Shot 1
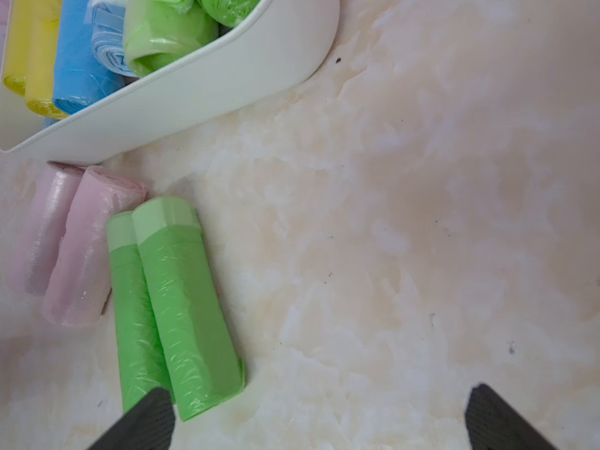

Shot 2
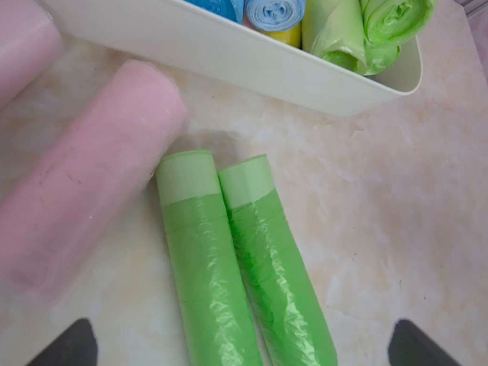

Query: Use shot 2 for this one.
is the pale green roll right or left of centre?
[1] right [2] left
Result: [1] right
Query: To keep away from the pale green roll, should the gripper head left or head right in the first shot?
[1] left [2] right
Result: [2] right
